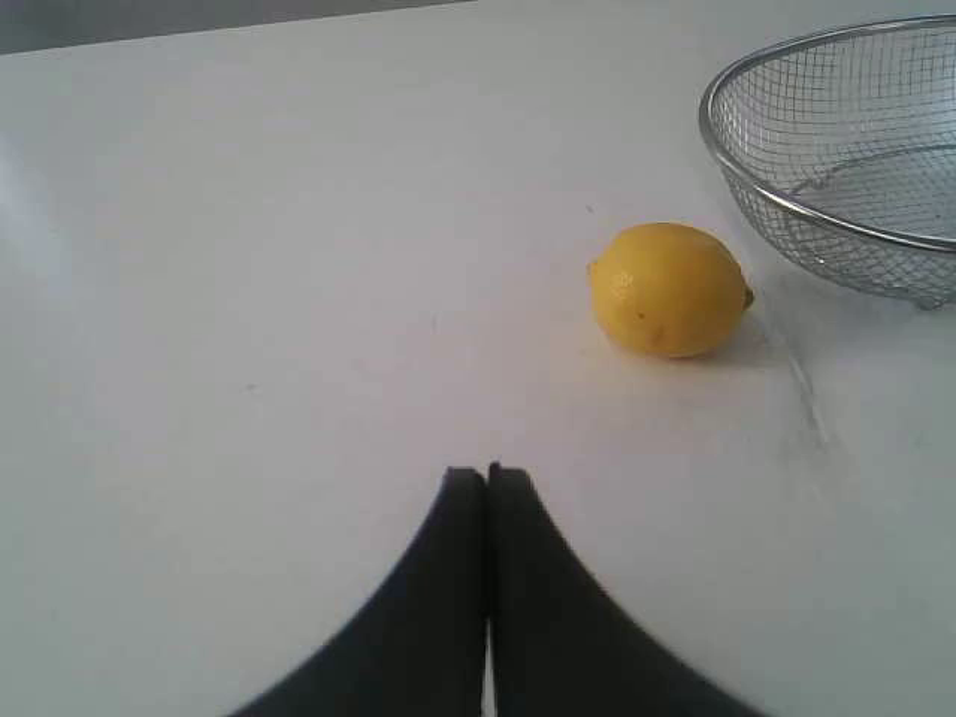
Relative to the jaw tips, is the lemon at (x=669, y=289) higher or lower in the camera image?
higher

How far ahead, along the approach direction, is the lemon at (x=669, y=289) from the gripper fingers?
around 16.5 cm

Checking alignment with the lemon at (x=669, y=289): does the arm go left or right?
right

